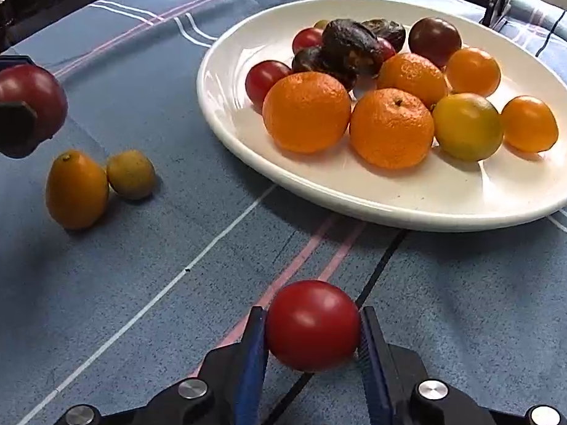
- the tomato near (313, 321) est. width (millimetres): 29
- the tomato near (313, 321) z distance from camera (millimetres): 108
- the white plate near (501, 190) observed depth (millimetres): 186
